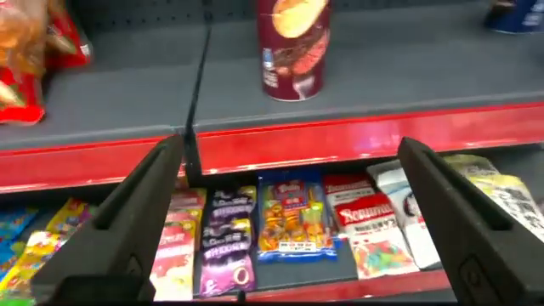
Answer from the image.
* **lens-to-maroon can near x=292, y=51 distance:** 247 mm
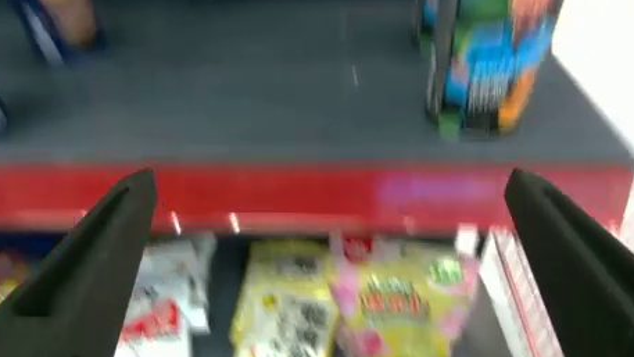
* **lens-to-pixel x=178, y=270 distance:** 707 mm
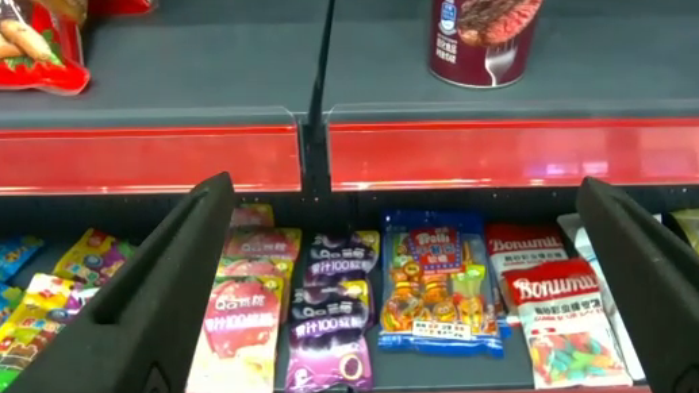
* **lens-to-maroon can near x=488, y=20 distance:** 252 mm
